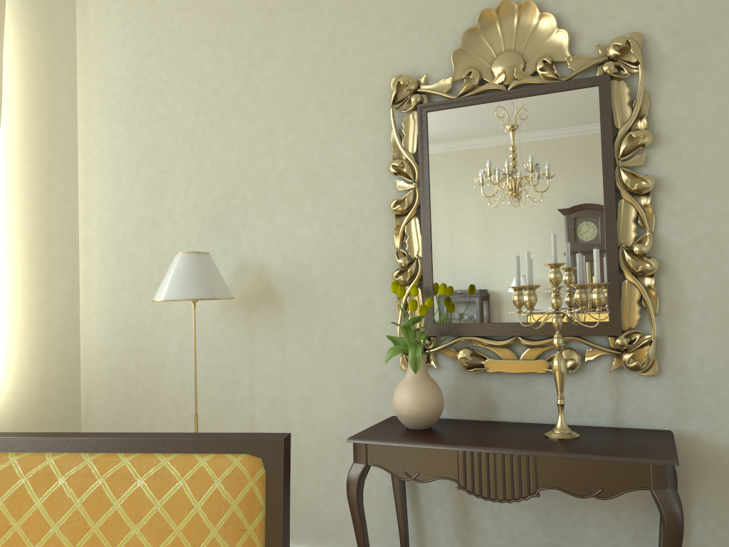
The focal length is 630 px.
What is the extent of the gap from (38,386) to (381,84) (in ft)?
8.51

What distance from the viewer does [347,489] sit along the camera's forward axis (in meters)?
2.42

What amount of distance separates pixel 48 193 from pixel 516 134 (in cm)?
272

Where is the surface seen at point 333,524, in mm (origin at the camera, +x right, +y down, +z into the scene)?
(-149, 1208, 3040)

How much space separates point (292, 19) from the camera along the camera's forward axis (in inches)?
126

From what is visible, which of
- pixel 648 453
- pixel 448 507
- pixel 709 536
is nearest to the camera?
pixel 648 453

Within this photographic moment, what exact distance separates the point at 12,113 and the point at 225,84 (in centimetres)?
135

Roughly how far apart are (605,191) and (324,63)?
4.87 ft

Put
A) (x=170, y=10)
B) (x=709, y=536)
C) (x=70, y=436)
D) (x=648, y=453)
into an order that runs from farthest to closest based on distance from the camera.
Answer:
1. (x=170, y=10)
2. (x=709, y=536)
3. (x=648, y=453)
4. (x=70, y=436)

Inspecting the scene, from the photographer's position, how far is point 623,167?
2517 mm

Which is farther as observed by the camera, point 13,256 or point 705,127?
point 13,256

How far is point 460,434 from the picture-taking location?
96.1 inches

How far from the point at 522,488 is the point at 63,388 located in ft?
9.09

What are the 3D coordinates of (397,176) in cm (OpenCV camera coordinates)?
(15, -45, 295)

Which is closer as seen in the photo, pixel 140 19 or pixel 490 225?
pixel 490 225

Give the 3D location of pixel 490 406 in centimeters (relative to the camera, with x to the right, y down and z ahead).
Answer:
(55, 58, 275)

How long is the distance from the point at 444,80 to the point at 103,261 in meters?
2.22

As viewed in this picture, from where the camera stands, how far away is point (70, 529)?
3.31 ft

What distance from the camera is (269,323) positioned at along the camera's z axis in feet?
10.5

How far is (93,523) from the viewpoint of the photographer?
3.30 ft

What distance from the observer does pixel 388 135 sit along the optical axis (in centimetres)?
297

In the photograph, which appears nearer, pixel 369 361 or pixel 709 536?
pixel 709 536

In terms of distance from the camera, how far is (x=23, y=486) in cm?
104
